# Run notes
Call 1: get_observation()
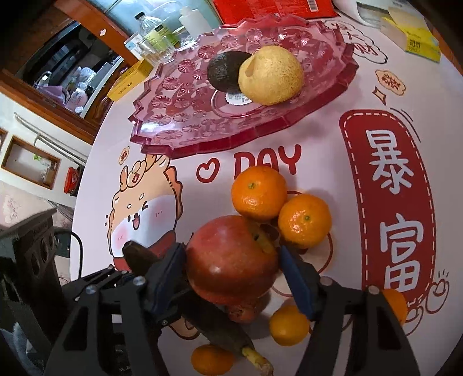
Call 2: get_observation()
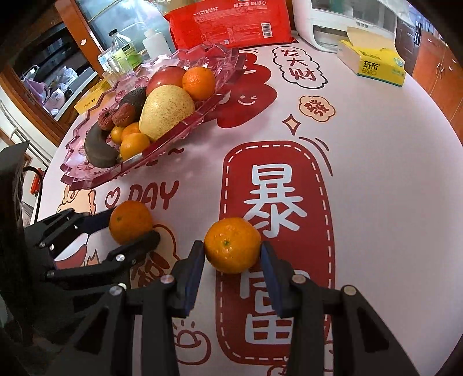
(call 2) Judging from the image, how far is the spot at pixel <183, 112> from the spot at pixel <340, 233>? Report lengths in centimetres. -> Going straight from the spot at pixel <183, 112> to the spot at pixel <340, 233> covers 18.0 centimetres.
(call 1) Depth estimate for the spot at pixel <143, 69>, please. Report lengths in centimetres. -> The spot at pixel <143, 69> has a depth from the camera of 37.8 centimetres.
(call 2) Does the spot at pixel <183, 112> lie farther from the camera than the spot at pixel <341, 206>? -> yep
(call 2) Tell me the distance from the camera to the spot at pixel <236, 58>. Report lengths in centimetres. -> From where the picture was taken, the spot at pixel <236, 58> is about 14.8 centimetres away.
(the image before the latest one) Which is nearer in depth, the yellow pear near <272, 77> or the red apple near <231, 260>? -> Between the yellow pear near <272, 77> and the red apple near <231, 260>, the lens is nearest to the red apple.
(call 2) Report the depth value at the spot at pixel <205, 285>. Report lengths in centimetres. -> In camera coordinates, the spot at pixel <205, 285> has a depth of 13.1 centimetres.
